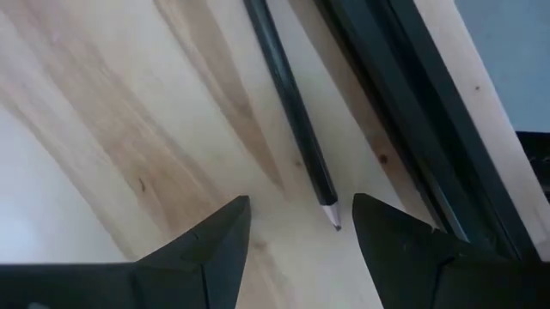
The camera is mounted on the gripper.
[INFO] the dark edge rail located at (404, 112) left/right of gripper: Right
